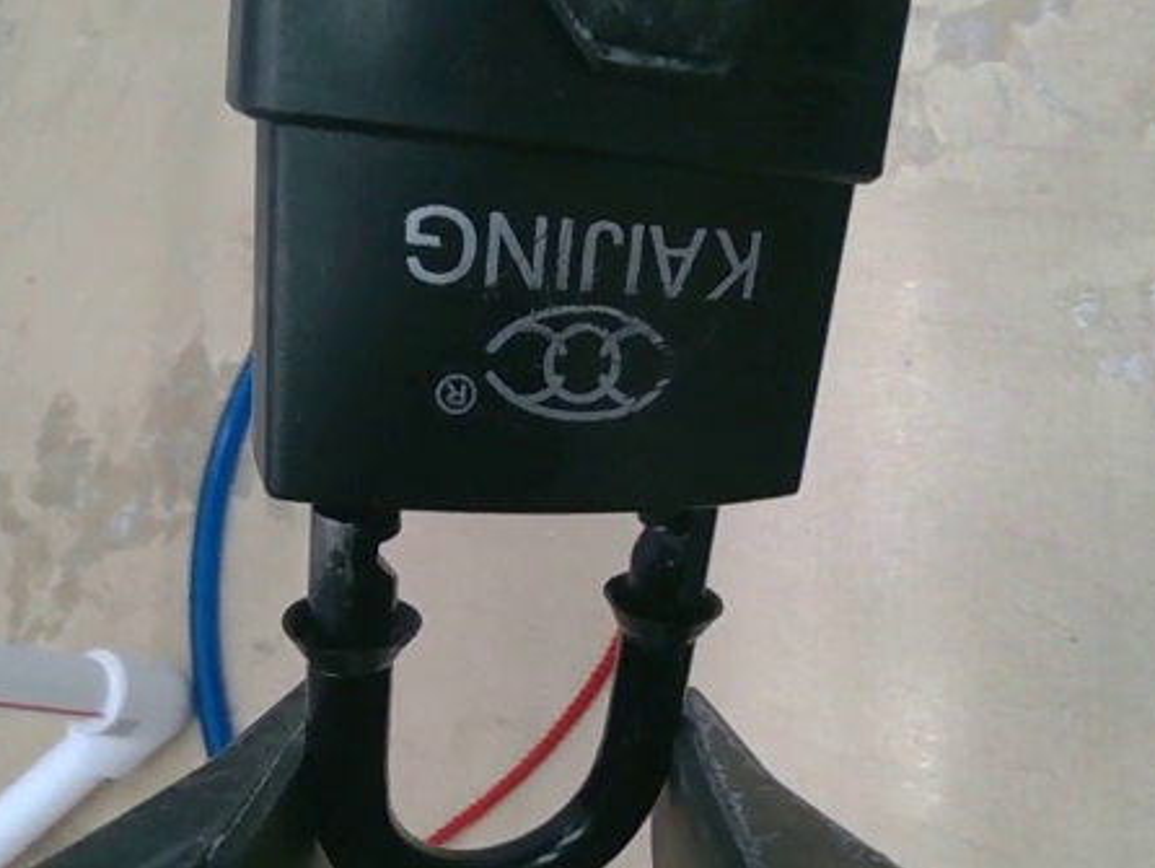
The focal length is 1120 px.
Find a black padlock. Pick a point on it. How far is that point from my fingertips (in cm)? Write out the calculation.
Where the fingertips would meet: at (506, 708), depth ≈ 14.8 cm
Black padlock: at (552, 224), depth ≈ 9.0 cm
Forward = object depth - fingertip depth = 9.0 - 14.8 = -5.8 cm
Right of the fingertips ≈ 0.7 cm
Down from the fingertips ≈ -4.8 cm
Distance = sqrt(forward^2 + right^2 + down^2) = sqrt((-5.8)^2 + 0.7^2 + (-4.8)^2) = 7.6 cm
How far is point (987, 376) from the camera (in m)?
0.369
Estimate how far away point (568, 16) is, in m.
0.081
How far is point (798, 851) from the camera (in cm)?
8.9
